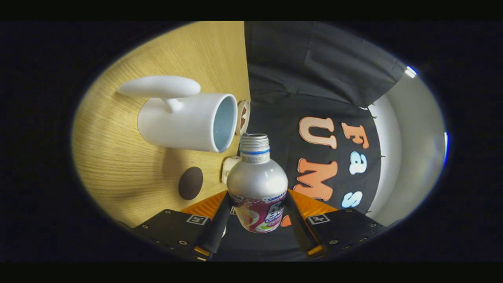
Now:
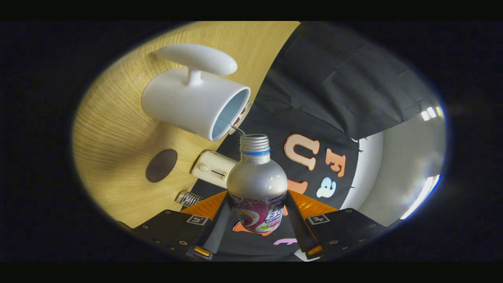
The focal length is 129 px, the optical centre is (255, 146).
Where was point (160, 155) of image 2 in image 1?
[185, 175]
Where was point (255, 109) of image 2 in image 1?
[256, 104]
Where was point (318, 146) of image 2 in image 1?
[332, 123]
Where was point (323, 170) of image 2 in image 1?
[347, 145]
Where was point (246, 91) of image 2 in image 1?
[229, 97]
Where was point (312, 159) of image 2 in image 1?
[332, 137]
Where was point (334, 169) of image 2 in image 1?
[357, 141]
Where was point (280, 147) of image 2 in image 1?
[296, 134]
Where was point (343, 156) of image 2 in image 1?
[360, 126]
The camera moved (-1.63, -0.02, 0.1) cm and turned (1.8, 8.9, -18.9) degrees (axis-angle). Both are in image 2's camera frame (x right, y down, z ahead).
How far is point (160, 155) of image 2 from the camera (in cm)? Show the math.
Match in image 1: (185, 175)
Lens distortion: too large to triangulate
Depth ≈ 20.0 cm
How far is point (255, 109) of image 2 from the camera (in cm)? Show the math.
Match in image 1: (256, 104)
Lens distortion: too large to triangulate
Depth ≈ 86.4 cm
